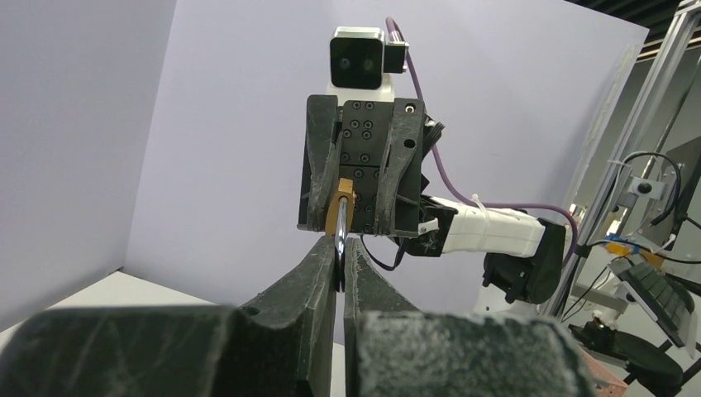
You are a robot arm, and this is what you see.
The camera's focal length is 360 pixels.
The camera is separated from the spot at pixel (510, 165) by 851 mm.
The camera is separated from the spot at pixel (148, 193) by 879 mm.
The camera is separated from the spot at pixel (302, 73) by 808 mm.
The camera is separated from the spot at pixel (446, 191) by 847 mm.
The camera is separated from the spot at pixel (17, 229) by 589 mm.
